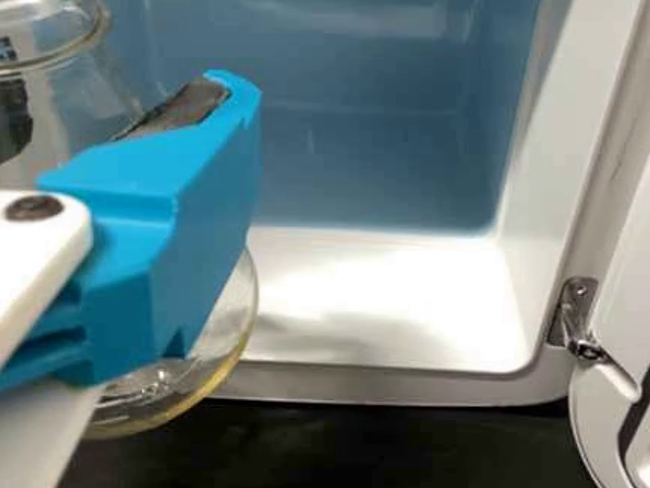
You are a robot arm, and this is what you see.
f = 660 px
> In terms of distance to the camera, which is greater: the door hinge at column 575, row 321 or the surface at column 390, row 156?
The surface at column 390, row 156
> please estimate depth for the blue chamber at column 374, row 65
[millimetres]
392 millimetres
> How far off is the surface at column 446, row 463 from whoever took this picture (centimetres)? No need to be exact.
26 centimetres
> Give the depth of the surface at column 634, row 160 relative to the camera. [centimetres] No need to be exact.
19 centimetres
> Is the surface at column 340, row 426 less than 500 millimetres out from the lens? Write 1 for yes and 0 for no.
1
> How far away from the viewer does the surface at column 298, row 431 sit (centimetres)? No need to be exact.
27 centimetres
